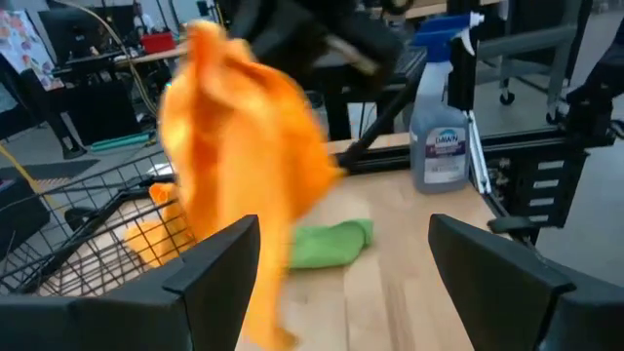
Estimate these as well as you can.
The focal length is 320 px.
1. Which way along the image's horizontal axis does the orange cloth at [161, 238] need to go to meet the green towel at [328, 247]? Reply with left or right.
right
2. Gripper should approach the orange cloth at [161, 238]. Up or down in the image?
down
